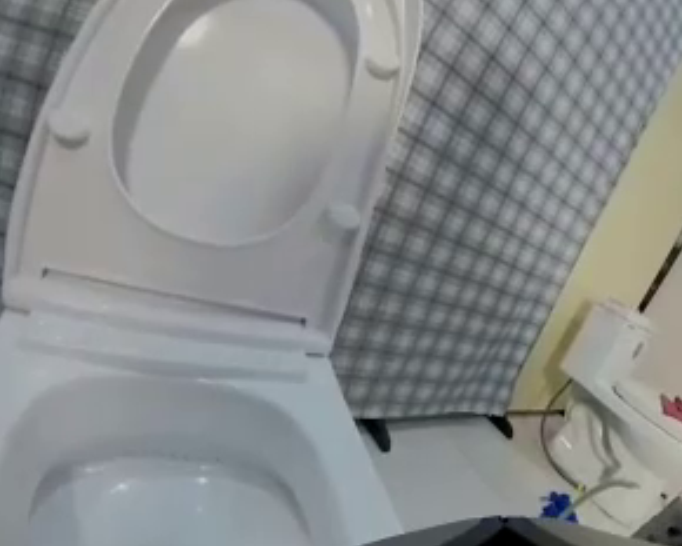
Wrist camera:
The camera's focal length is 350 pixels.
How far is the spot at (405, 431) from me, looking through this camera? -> approximately 1.036 m
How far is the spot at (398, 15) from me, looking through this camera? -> approximately 0.392 m
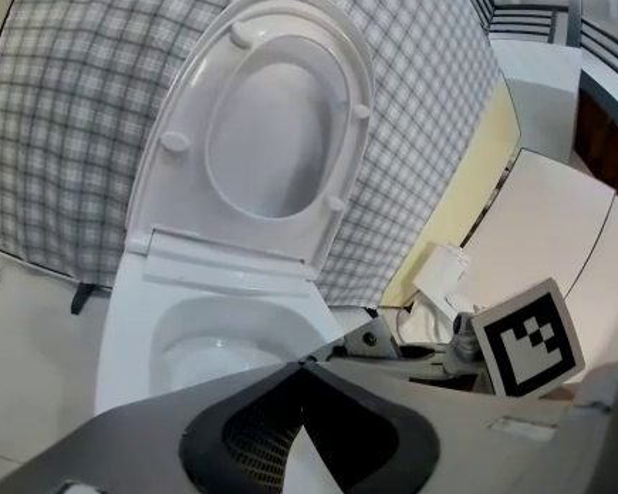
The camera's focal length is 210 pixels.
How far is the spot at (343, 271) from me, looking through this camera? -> approximately 1.022 m
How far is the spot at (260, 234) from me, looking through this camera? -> approximately 0.376 m
